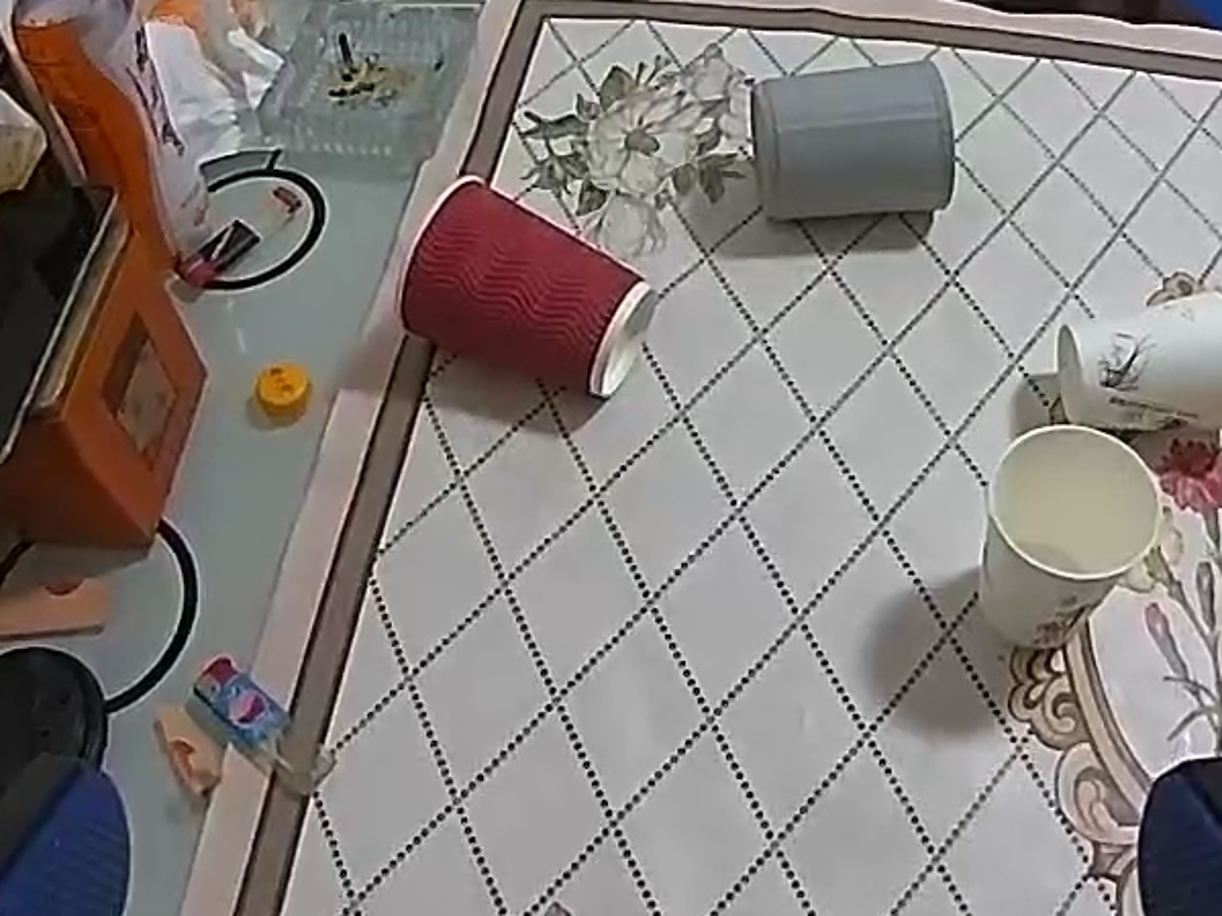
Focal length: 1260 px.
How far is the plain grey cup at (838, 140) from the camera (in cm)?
68.4
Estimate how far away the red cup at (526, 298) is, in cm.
61.8
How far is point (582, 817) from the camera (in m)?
0.510
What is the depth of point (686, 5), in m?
0.833
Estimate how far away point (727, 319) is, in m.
0.666
